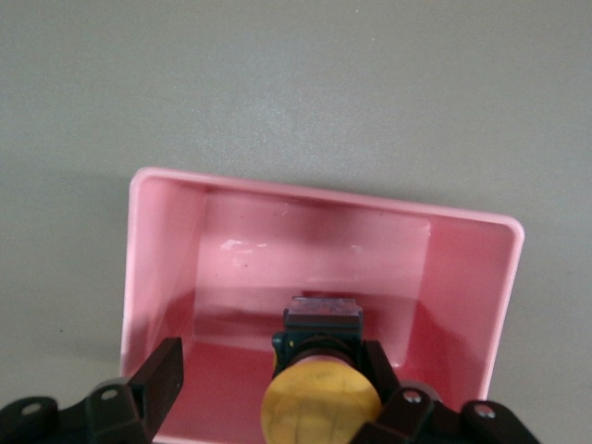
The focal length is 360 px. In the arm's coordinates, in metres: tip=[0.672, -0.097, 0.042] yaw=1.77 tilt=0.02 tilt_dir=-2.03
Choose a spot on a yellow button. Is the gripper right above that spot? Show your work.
Yellow button: at (319, 401)
Where the gripper would land: (274, 353)
Gap right in the picture ~ 0.017 m
Gap up in the picture ~ 0.006 m (as if seen from straight overhead; perspective puts the point's pixel below the landing spot)
Picture right, in the arm's axes = (cos(yaw), sin(yaw)) = (cos(1.77), sin(1.77)) = (-0.198, 0.980)
Picture up, in the arm's axes = (-sin(yaw), cos(yaw)) = (-0.980, -0.198)
Move = gap right * picture right + gap up * picture up = 0.017 * (-0.198, 0.980) + 0.006 * (-0.980, -0.198) = (-0.009, 0.015) m
Goal = tip + move = (0.672, -0.097) + (-0.009, 0.015) = (0.663, -0.082) m
Distance to move = sqrt((-0.009)**2 + 0.015**2) = 0.017 m
Lined up (within 0.02 m)? 0.017 < 0.02, so yes
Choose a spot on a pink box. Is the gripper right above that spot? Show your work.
Pink box: at (223, 249)
Where the gripper would land: (274, 353)
Gap right in the picture ~ -0.032 m
Gap up in the picture ~ 0.041 m
Picture right, in the arm's axes = (cos(yaw), sin(yaw)) = (cos(1.77), sin(1.77)) = (-0.198, 0.980)
Picture up, in the arm's axes = (-sin(yaw), cos(yaw)) = (-0.980, -0.198)
Move = gap right * picture right + gap up * picture up = -0.032 * (-0.198, 0.980) + 0.041 * (-0.980, -0.198) = (-0.034, -0.039) m
Goal = tip + move = (0.672, -0.097) + (-0.034, -0.039) = (0.638, -0.136) m
Distance to move = sqrt((-0.034)**2 + (-0.039)**2) = 0.052 m
Lined up (within 0.02 m)? 0.052 >= 0.02, so no
